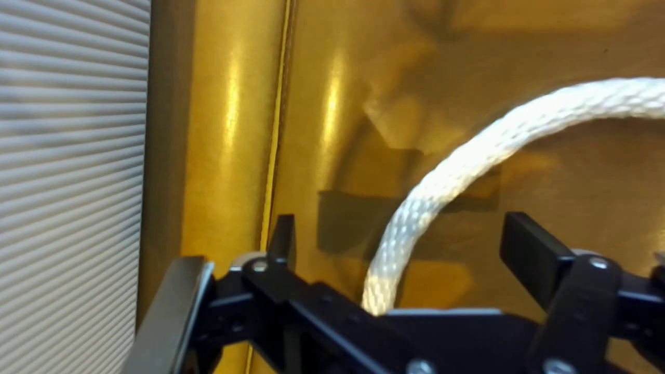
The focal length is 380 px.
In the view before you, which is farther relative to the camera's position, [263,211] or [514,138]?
[263,211]

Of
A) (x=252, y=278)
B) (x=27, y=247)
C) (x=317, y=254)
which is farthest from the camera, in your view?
(x=317, y=254)

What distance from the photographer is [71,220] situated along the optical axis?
19.5 centimetres

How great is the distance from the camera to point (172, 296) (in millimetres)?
100

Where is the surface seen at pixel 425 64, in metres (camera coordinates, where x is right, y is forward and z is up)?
(0.047, 0.194, 0.062)

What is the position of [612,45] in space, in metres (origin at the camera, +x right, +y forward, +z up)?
(0.131, 0.179, 0.066)

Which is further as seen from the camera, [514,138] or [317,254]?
[317,254]

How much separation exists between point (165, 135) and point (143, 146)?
2.4 cm

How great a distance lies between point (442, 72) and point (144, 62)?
169 mm

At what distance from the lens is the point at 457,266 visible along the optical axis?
21.1cm

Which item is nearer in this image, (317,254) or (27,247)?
(27,247)

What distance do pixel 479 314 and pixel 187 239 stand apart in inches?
7.18

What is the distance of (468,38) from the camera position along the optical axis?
0.189 meters

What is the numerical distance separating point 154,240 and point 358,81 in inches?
6.31

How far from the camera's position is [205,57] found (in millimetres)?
209

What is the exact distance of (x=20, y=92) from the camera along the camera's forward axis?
0.155 metres

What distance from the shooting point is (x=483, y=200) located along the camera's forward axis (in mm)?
202

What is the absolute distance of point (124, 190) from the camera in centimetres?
22.9

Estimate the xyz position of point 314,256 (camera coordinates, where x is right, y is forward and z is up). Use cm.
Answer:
(-1.0, 22.3, -4.1)

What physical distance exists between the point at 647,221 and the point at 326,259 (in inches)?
6.53

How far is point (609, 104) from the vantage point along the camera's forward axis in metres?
0.165

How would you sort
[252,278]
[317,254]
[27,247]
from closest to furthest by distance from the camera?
[252,278] → [27,247] → [317,254]

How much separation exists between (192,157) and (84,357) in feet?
0.445
